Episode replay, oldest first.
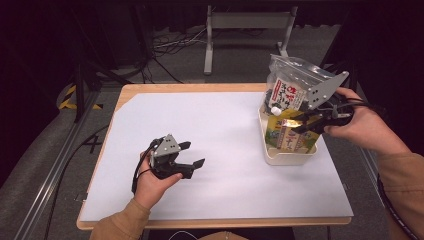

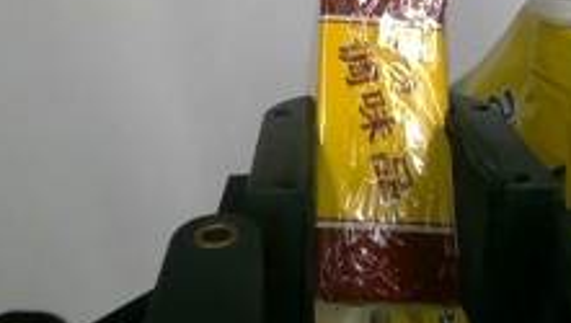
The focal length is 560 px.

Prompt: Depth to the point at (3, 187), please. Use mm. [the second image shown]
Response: about 300 mm

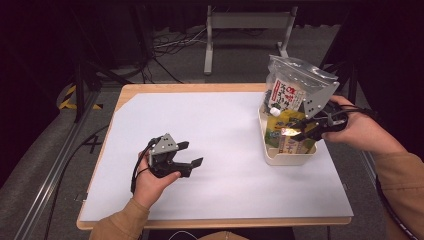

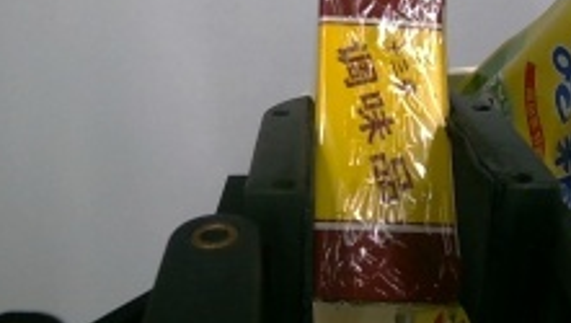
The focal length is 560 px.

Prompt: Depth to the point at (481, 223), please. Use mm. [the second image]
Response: about 80 mm

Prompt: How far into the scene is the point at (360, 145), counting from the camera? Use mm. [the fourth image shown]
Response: about 98 mm

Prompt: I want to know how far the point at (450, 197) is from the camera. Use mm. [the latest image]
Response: about 94 mm

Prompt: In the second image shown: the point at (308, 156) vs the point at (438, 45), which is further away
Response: the point at (438, 45)

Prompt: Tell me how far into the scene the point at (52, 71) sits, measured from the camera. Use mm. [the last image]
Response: about 282 mm

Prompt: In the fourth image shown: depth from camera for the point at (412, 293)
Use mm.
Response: about 92 mm

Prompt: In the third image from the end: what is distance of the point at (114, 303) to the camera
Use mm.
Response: about 295 mm

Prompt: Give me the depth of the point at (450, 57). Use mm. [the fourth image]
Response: about 292 mm

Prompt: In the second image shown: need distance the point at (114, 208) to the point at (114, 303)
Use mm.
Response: about 47 mm

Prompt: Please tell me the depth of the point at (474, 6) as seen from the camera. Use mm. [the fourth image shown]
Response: about 294 mm

